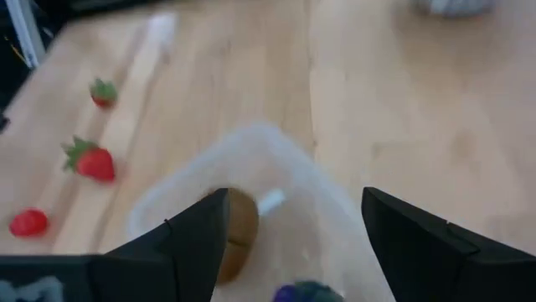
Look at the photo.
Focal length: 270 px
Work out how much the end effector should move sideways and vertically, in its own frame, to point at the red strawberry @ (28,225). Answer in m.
Left: 0.227 meters and down: 0.090 meters
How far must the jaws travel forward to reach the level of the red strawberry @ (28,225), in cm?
10.7 centimeters
